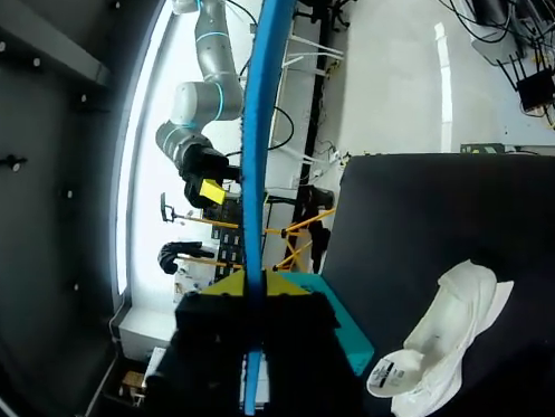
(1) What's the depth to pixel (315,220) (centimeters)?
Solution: 261cm
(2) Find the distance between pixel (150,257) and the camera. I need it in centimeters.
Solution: 305cm
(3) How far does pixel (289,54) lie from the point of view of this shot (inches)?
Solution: 95in
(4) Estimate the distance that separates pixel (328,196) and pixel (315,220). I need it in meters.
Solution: 0.31m
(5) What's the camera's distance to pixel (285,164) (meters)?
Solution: 3.19m
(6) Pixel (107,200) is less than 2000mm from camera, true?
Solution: no
